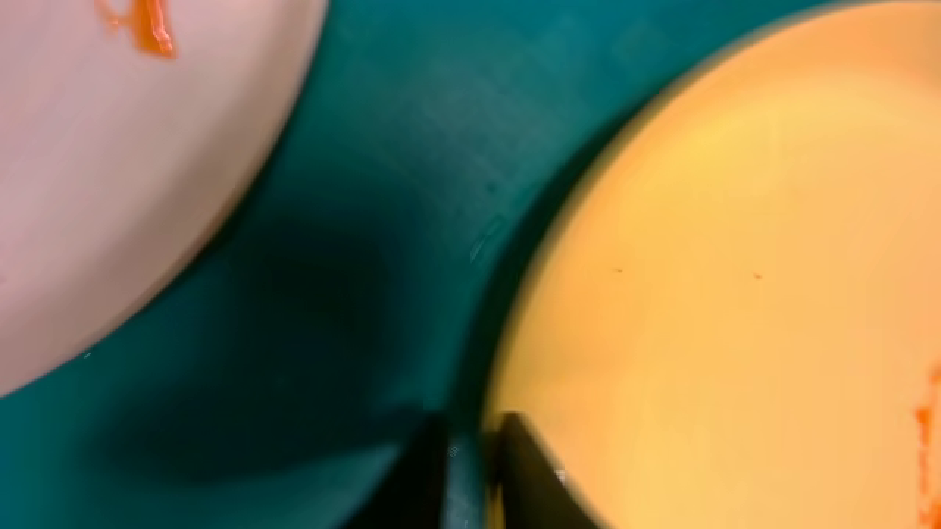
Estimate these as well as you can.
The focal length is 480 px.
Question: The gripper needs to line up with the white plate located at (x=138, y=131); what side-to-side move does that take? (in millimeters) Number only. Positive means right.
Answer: -59

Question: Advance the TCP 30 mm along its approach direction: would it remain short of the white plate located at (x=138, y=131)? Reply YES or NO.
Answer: NO

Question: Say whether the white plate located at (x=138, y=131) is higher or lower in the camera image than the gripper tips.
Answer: higher

